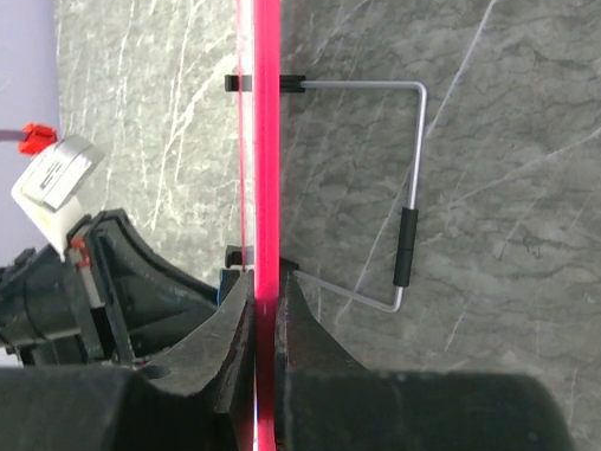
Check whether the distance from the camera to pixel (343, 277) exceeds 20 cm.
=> Yep.
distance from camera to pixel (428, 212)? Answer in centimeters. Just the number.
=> 29.7
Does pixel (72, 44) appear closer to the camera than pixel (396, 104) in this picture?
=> Nope.
